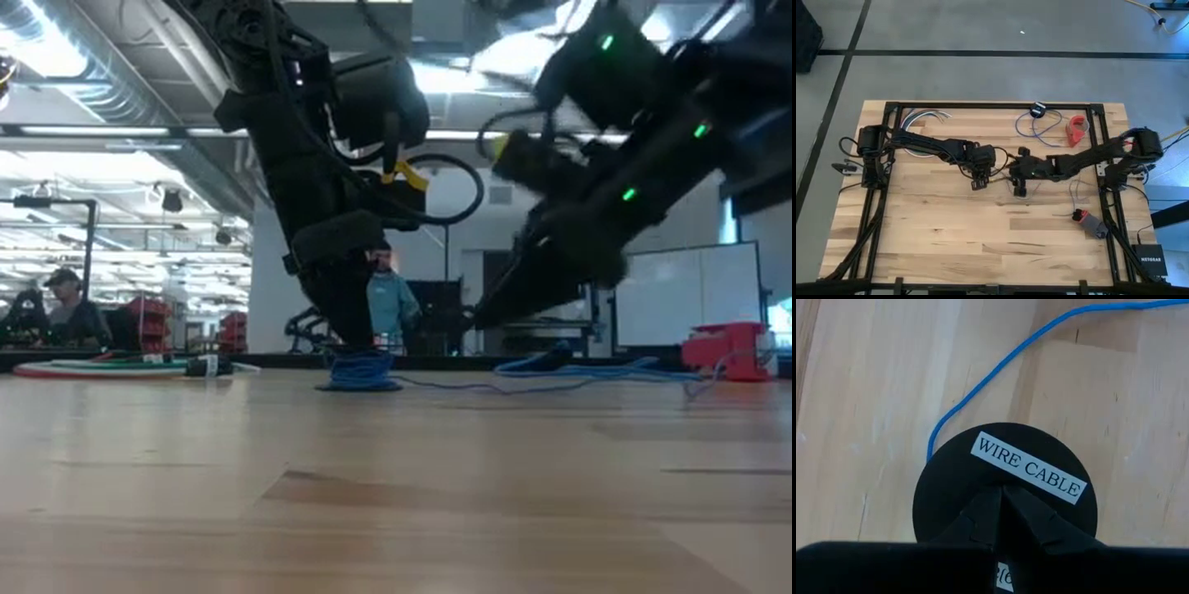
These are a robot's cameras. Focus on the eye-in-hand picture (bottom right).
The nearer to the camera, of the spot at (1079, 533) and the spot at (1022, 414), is the spot at (1079, 533).
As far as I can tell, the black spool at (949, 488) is 10 cm from the camera.
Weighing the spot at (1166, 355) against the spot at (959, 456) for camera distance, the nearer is the spot at (959, 456).
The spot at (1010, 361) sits 13 cm from the camera.
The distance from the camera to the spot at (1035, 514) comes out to 7 cm.
